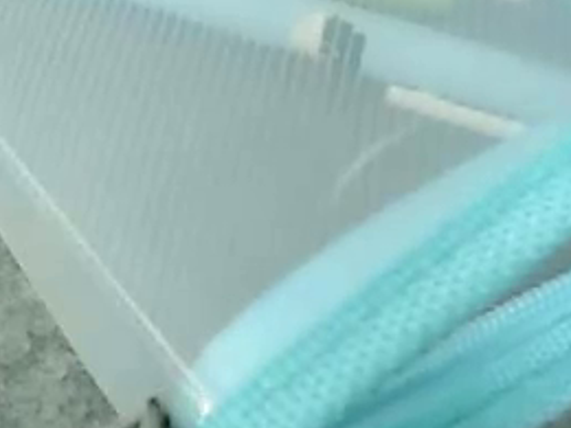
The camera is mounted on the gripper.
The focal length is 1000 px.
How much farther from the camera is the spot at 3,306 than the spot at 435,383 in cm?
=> 3 centimetres
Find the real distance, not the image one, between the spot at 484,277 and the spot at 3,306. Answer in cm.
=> 9 centimetres
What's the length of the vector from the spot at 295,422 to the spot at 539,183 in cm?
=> 4 centimetres
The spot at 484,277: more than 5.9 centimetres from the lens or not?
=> yep
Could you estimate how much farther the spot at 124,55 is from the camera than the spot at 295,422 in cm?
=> 7 centimetres
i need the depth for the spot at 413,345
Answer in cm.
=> 12 centimetres
